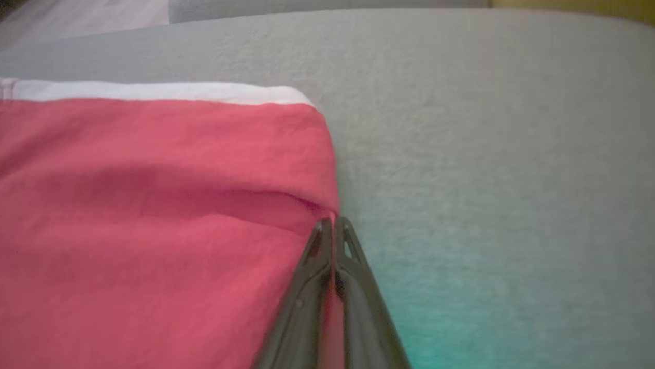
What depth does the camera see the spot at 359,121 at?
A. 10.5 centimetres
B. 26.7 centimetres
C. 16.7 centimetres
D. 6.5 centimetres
C
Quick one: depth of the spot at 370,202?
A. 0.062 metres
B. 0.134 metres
B
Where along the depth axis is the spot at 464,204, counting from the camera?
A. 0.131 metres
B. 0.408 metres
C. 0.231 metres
A
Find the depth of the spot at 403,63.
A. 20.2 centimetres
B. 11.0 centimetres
A
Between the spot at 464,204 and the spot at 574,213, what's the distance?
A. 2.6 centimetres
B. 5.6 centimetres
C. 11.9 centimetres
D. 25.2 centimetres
B
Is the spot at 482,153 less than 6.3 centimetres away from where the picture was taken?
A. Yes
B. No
B
